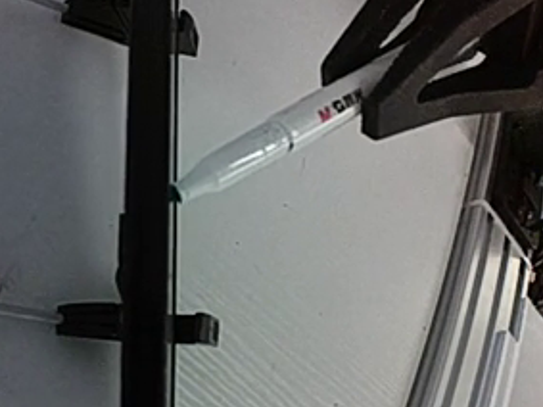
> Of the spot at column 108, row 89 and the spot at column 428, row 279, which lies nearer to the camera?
the spot at column 108, row 89
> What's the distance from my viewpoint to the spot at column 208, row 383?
308mm
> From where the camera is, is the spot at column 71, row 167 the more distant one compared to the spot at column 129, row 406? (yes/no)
yes
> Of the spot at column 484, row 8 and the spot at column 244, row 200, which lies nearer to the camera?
the spot at column 484, row 8
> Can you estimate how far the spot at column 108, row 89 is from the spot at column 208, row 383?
154mm
